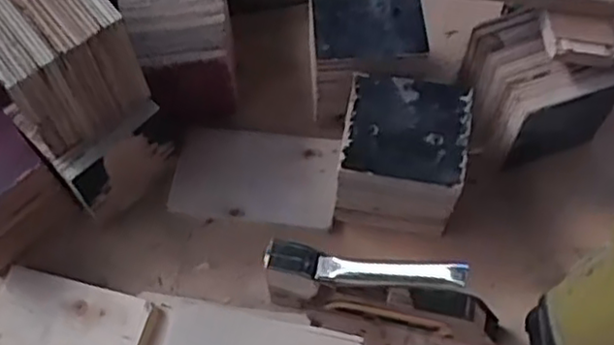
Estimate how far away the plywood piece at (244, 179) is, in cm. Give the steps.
Opposite edges: (174, 172), (337, 186)
Real size ~ 14.1 cm
Size in the image = sqrt((337 - 174)**2 + (186 - 172)**2) = 164 px
Focal length ~ 680 px
Distance from the camera = focal length * real size / size in the image = 680 * 14.1 / 164 = 58.5 cm
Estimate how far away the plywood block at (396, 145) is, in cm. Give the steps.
Opposite edges: (413, 78), (394, 229)
Real size ~ 12.1 cm
Size in the image = sqrt((413 - 394)**2 + (229 - 78)**2) = 152 px
Distance from the camera = focal length * real size / size in the image = 680 * 12.1 / 152 = 54.1 cm
